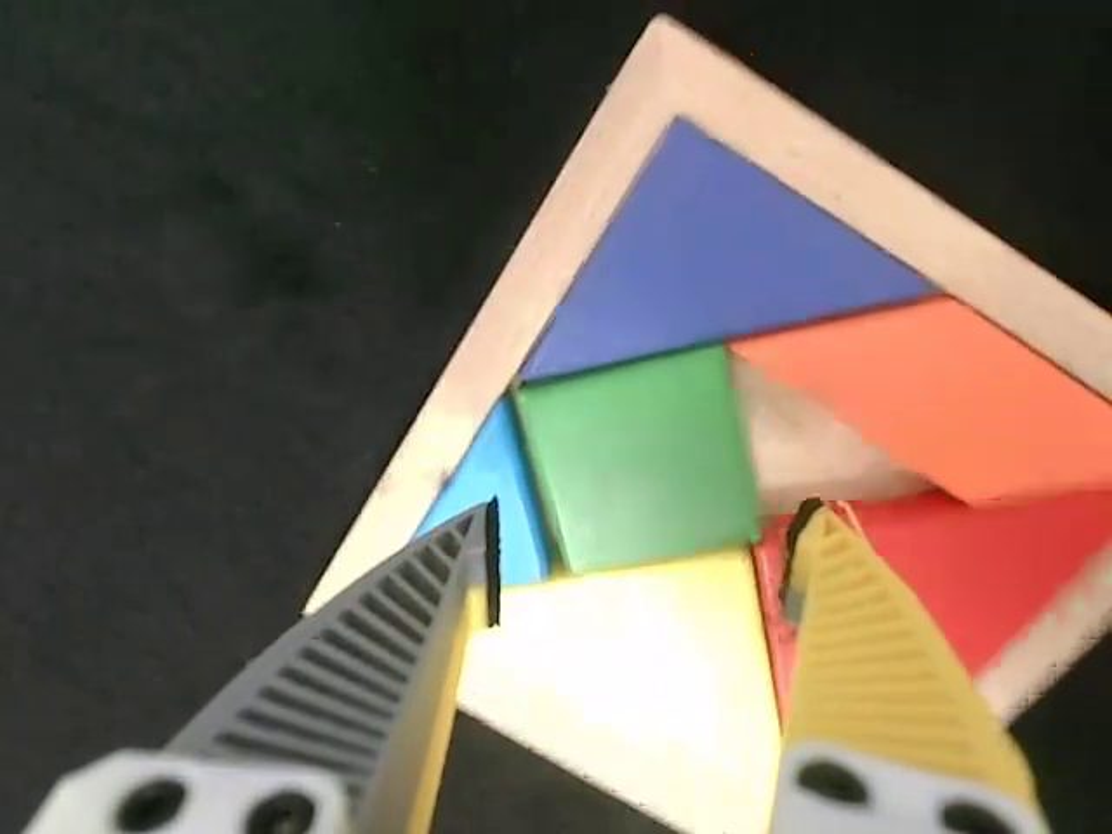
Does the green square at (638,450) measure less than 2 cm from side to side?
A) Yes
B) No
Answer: B
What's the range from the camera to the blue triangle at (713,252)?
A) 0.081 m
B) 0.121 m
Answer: B
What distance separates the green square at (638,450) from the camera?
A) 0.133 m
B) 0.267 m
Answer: A
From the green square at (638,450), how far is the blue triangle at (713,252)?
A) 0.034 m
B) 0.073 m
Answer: A
